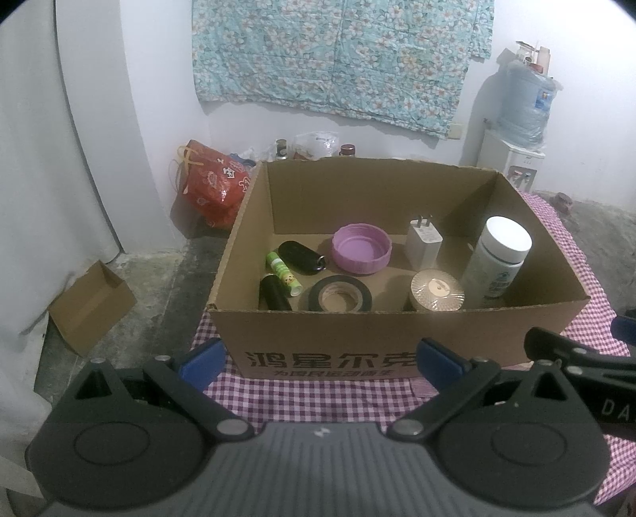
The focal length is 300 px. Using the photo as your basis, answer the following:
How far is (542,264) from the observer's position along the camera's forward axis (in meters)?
0.305

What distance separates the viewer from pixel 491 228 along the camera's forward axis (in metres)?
0.309

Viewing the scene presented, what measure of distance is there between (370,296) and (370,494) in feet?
1.178

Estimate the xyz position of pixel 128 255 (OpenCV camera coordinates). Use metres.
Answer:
(-0.839, -0.072, 1.150)

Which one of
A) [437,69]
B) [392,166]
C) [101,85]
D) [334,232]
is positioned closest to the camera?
[392,166]

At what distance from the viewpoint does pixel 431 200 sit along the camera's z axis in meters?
0.441

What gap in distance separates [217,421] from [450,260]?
0.466 metres

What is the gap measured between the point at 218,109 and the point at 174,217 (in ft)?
2.094

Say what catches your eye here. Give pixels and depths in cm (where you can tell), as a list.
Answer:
- small empty carton (89,306)
- round ribbed gold lid (438,291): 35.1 cm
- black tape roll (339,299): 40.2 cm
- white bottle (499,259): 30.6 cm
- purple lid (361,247): 46.4 cm
- green tube (282,273): 42.4 cm

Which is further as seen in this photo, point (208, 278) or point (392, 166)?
point (208, 278)

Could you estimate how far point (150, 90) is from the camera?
0.793 m

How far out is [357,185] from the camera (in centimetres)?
43.3

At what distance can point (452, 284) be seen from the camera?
0.357 metres

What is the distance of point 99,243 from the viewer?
100.4 cm

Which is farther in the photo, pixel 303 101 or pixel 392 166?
pixel 303 101

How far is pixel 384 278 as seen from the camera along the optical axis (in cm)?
43.2

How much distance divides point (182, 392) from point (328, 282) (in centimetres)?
34.3

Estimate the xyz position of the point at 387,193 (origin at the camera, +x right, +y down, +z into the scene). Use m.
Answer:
(0.116, -0.122, 0.438)
